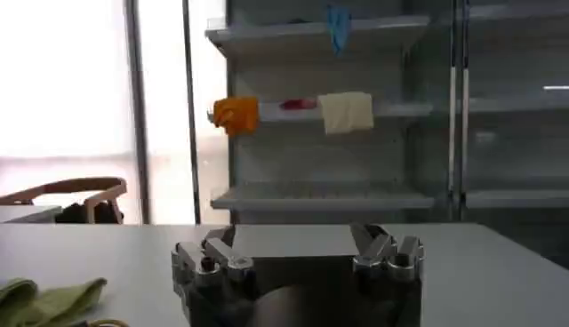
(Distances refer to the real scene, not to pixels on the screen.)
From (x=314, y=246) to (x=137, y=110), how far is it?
1.763 meters

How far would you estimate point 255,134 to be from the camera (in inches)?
61.52

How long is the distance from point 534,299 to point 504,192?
95.6cm

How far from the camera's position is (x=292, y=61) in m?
1.526

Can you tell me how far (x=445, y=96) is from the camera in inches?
40.53

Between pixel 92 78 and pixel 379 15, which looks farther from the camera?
pixel 92 78

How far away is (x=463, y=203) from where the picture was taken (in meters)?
1.029

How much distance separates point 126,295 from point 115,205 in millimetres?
1511

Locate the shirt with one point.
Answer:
[44, 300]

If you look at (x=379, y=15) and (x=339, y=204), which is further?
(x=379, y=15)

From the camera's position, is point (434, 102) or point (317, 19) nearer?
point (434, 102)

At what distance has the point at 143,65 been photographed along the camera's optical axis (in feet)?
6.077

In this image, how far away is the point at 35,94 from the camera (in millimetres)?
1990

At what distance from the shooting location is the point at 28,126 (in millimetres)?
2024

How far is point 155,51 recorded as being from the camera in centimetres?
183.1

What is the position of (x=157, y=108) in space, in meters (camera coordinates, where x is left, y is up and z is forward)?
(0.829, 0.384, 1.867)

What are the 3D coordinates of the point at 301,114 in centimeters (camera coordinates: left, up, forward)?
(-5.5, 22.1, 118.6)

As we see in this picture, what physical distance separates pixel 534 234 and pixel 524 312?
4.298 feet
